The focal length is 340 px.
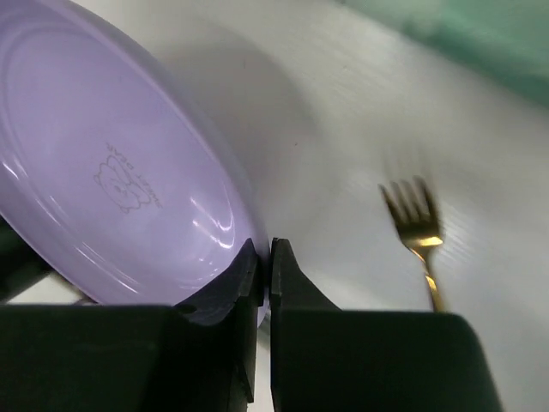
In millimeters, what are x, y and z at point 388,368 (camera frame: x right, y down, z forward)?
(9, 15, 30)

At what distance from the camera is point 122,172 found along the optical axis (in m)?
0.173

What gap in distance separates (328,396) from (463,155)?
160 millimetres

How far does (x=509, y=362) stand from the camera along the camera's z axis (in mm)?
199

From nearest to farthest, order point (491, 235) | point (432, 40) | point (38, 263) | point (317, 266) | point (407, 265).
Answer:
point (432, 40) → point (491, 235) → point (407, 265) → point (317, 266) → point (38, 263)

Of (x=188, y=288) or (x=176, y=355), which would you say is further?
(x=188, y=288)

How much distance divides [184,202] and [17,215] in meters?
0.126

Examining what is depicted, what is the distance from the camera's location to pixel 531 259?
0.553ft

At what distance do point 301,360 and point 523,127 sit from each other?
16.2 centimetres

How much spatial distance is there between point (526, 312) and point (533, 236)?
4.8cm

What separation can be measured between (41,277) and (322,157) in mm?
279

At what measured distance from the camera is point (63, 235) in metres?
0.221

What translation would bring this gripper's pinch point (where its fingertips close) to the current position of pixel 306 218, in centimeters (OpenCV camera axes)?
(2.1, -1.0, 6.0)

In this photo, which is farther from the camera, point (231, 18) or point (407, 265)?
point (407, 265)

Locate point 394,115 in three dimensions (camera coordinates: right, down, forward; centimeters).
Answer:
(5.4, -4.3, 16.3)

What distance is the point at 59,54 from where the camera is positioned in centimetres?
14.0

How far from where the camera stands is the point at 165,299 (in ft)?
0.700

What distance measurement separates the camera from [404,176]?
0.174 meters

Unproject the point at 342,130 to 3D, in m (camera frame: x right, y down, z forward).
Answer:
(0.032, -0.038, 0.176)

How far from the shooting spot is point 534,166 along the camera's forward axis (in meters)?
0.150

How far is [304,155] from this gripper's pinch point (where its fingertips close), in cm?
6.5

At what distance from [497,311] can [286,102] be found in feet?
0.542

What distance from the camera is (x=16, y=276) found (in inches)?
10.63

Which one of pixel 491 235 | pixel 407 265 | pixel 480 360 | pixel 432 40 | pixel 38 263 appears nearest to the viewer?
pixel 480 360

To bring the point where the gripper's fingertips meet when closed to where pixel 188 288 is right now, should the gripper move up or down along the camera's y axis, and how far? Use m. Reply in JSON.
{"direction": "down", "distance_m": 0.032}

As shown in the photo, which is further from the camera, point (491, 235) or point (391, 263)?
point (391, 263)

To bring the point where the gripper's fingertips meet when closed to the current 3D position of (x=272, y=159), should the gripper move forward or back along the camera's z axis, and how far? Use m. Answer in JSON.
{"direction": "forward", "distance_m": 0.050}
